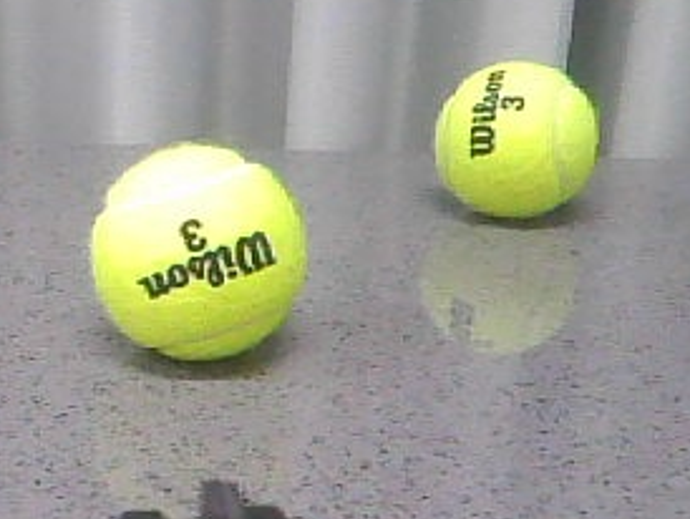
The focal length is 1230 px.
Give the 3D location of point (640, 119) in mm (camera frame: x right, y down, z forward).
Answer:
(156, -74, 689)

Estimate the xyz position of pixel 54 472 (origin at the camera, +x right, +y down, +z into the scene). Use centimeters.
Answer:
(-7.7, 5.6, 31.8)

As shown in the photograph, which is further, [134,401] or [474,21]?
[474,21]

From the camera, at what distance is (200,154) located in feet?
1.25

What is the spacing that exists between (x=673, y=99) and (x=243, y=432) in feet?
1.35

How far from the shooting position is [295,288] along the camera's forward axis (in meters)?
0.39

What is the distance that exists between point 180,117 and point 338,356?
29.7 cm

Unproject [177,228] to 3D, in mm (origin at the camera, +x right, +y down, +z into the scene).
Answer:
(-49, -9, 362)

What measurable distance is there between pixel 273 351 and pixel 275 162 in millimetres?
251

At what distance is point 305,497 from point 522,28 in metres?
0.41

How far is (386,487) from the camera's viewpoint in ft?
1.07

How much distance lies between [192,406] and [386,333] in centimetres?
8.9

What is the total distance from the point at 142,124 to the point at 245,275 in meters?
0.31

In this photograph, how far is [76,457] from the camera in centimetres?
32.8

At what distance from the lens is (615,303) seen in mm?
469

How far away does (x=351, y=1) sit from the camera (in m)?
0.66

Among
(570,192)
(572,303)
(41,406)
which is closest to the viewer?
(41,406)

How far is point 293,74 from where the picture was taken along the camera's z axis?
2.189 ft

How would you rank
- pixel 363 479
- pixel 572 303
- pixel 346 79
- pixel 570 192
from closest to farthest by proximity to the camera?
pixel 363 479 < pixel 572 303 < pixel 570 192 < pixel 346 79

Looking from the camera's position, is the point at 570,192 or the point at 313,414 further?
the point at 570,192

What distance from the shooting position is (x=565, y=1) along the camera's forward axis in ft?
2.18

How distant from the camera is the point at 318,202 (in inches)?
22.64

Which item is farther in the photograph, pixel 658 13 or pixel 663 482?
pixel 658 13
